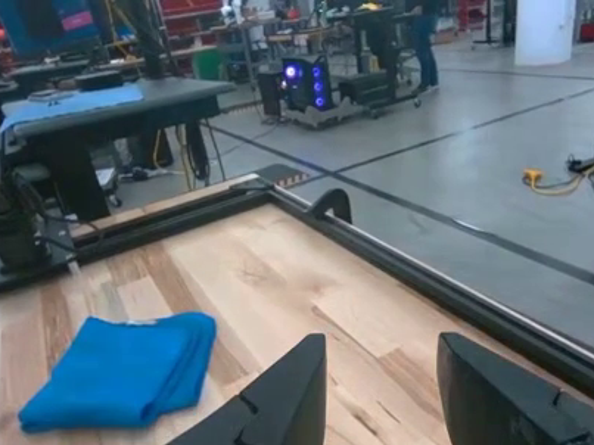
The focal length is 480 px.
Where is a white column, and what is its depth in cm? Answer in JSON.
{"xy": [543, 34], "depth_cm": 552.2}
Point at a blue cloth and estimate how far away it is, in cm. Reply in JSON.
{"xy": [126, 377], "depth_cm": 42.8}
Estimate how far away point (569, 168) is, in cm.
321.5
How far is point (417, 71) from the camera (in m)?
5.434
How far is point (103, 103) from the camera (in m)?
1.026
